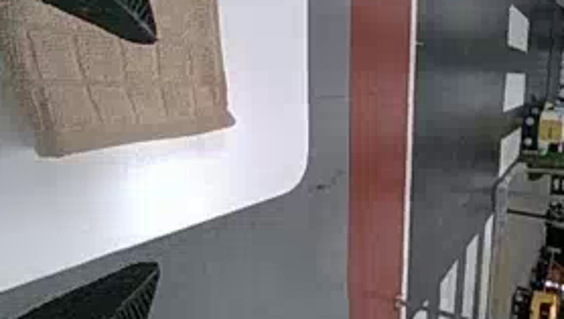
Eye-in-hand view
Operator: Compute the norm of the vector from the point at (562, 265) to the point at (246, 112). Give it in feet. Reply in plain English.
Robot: They're about 47.7 ft apart.
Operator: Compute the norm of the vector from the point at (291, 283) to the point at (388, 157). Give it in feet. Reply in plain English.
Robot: They're about 3.7 ft apart.
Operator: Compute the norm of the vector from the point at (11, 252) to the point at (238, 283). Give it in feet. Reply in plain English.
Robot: They're about 4.7 ft apart.
